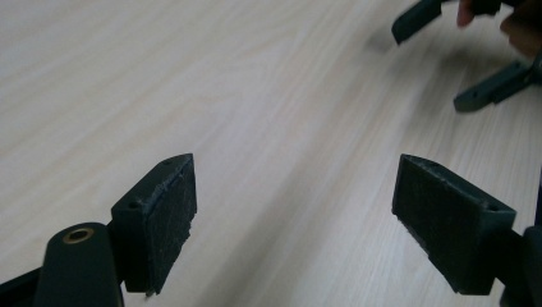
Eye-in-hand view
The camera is 17cm above the work surface.
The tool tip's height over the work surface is 7cm.
